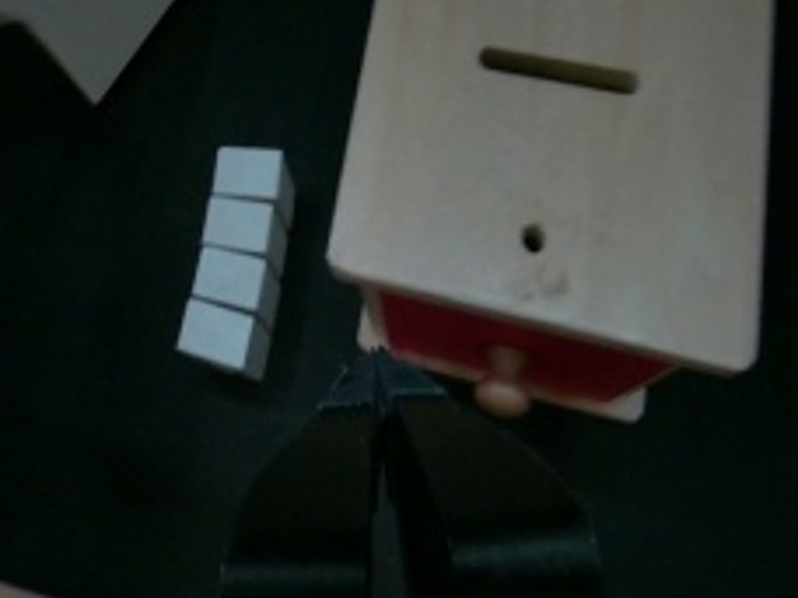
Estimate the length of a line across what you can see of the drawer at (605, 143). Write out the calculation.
Actual size ≈ 14.9 cm
Endpoints: (352, 123), (763, 157)
Apparent size = sqrt((763 - 352)^2 + (157 - 123)^2) = 412 px
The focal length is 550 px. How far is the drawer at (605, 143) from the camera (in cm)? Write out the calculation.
Depth = focal length * actual size / apparent size = 550 * 14.9 / 412 = 19.9 cm
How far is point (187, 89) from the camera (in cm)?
36.1
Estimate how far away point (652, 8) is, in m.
0.21
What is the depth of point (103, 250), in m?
0.35
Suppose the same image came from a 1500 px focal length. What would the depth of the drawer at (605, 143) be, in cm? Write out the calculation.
Depth = focal length * actual size / apparent size = 1500 * 14.9 / 412 = 54.2 cm
